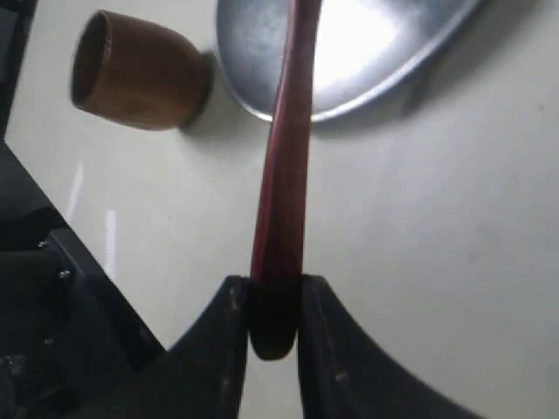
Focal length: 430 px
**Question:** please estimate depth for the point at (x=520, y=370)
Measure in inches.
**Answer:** 6.0

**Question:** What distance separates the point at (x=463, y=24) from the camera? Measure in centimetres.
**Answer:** 17.2

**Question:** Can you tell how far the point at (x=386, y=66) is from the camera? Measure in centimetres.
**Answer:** 20.2

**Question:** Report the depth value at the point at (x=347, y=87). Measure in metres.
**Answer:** 0.219

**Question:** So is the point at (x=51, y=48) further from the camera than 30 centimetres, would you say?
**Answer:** Yes

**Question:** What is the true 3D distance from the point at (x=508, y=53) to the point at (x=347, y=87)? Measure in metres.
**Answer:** 0.073

